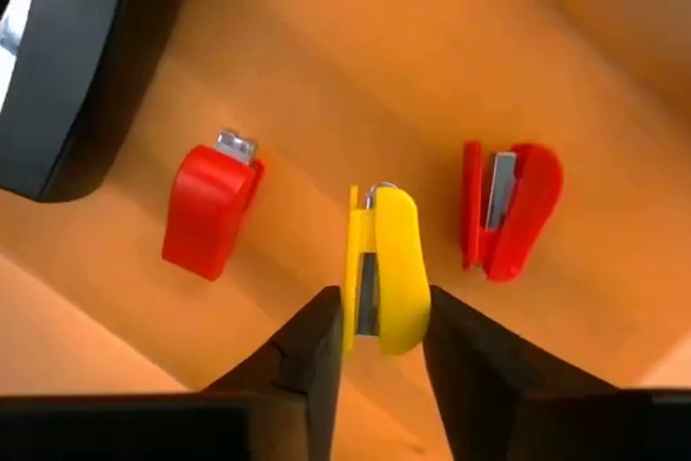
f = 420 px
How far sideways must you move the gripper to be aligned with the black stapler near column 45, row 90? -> Left 8.5 cm.
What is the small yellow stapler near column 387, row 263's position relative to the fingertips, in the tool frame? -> Left 0.1 cm, then up 1.5 cm, then back 0.9 cm.
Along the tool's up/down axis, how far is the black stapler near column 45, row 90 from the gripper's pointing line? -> Up 5.3 cm.
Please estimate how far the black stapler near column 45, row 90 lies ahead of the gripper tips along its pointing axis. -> Approximately 1.1 cm.
